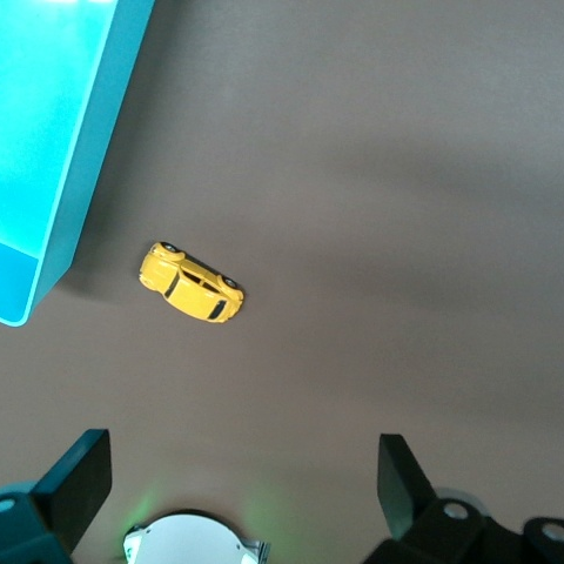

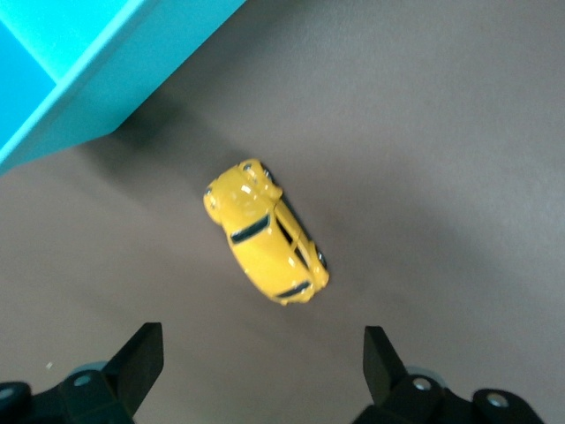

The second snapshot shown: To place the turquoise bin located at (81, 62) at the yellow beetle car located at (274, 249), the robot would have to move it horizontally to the right in the image.
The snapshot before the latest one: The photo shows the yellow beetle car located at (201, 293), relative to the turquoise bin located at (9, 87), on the right.
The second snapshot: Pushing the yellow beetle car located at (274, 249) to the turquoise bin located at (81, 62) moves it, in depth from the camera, closer
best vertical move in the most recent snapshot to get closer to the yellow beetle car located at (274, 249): up
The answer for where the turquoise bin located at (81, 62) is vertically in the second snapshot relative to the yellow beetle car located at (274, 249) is up.
